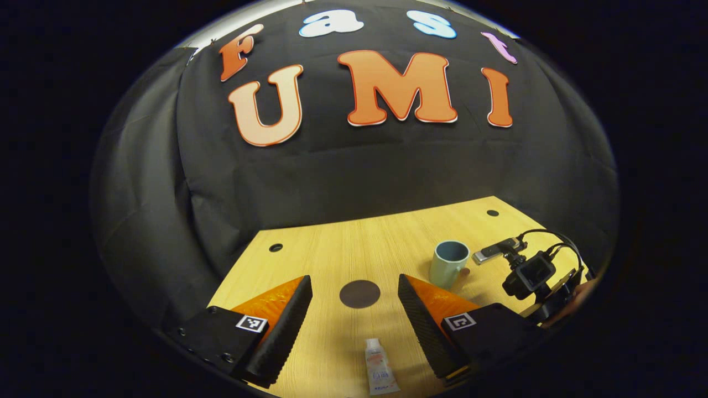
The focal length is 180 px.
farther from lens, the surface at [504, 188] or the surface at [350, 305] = surface at [504, 188]
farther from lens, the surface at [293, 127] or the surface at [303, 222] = surface at [303, 222]
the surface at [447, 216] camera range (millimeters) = 551
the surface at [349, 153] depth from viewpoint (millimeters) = 529
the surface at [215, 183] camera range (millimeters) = 548
